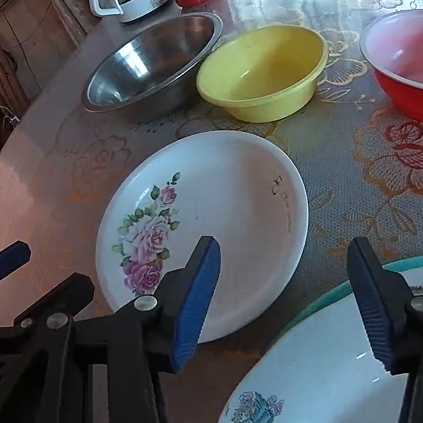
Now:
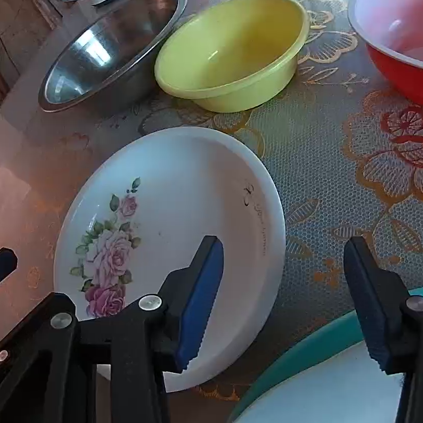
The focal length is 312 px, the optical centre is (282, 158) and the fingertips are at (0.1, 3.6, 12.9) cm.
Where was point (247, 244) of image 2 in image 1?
[273, 225]
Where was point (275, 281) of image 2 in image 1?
[296, 253]
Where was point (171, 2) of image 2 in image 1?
[207, 26]
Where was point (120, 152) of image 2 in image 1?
[162, 151]
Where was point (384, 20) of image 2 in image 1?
[389, 50]
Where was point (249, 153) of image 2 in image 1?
[280, 152]
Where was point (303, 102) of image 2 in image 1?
[321, 116]
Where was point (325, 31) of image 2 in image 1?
[340, 58]
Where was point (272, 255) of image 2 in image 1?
[296, 231]
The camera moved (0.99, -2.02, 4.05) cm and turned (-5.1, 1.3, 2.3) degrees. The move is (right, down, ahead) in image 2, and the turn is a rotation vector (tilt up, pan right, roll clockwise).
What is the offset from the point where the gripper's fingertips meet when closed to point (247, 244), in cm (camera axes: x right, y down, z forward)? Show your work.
Same point in image 1: (273, 225)
Lens distortion: small
Corrected for the turn = (273, 225) rotated by (5.1, -1.3, -2.3) degrees = (268, 197)
Disparity in y = 197 - 244 = -47 px
Pixels from centre = 197 - 158 = 39 px
Depth = (focal length × move down - pixels from centre × move ahead) / disparity = (312 × (-2.02) - 39 × 4.05) / (-47) = (-630.24 - 157.95) / (-47) = -788.19 / (-47) = 16.8 cm
Right of the camera = (x - centre x) × depth / focal length = (247 - 282) × 16.8 / 312 = -1.9 cm
Down from the camera = (y - centre y) × depth / focal length = (244 - 158) × 16.8 / 312 = 4.6 cm
Offset = (right, down, depth) - fingertips = (-1.9, 4.6, 16.8) - (0.1, 3.6, 12.9) = (-2.0, 1.0, 3.9) cm
Between the fingers? no
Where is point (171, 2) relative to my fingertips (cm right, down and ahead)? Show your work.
Same point in image 1: (207, 26)
Lens distortion: too large to triangulate
Depth ≈ 26.1 cm
Right of the camera ≈ -10.8 cm
Down from the camera ≈ -15.2 cm
Offset = (right, down, depth) - fingertips = (-10.8, -15.2, 26.1) - (0.1, 3.6, 12.9) = (-10.9, -18.8, 13.2) cm
Between the fingers? no
